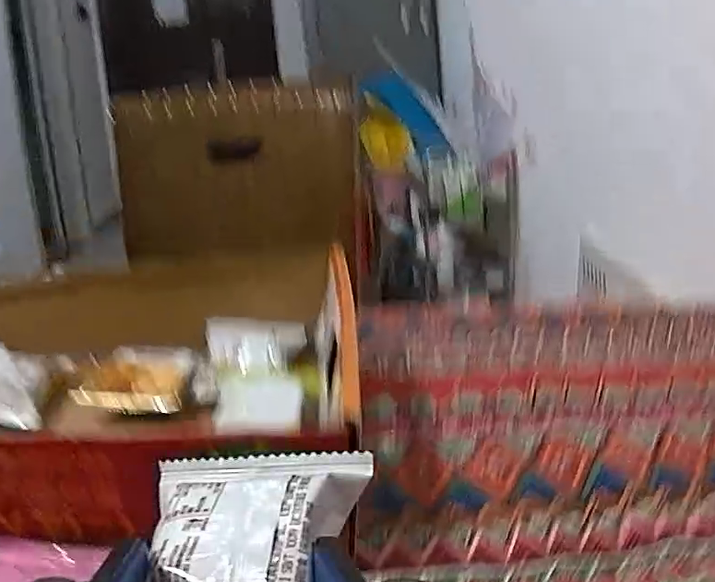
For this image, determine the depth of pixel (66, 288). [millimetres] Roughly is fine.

approx. 438 millimetres

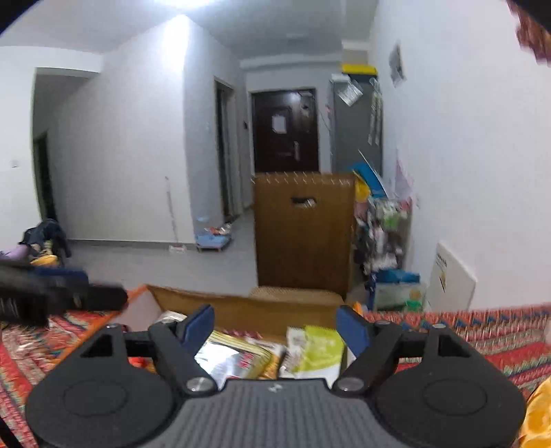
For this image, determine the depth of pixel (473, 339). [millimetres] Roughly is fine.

approx. 293 millimetres

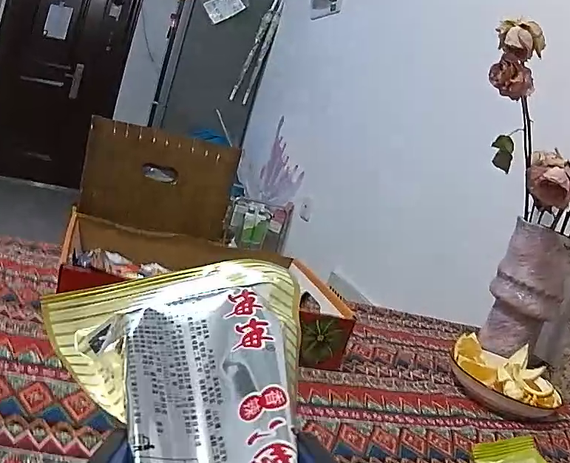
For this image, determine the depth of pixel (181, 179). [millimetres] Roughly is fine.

approx. 1406 millimetres

